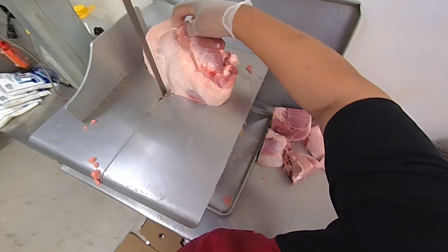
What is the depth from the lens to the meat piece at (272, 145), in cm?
71.5
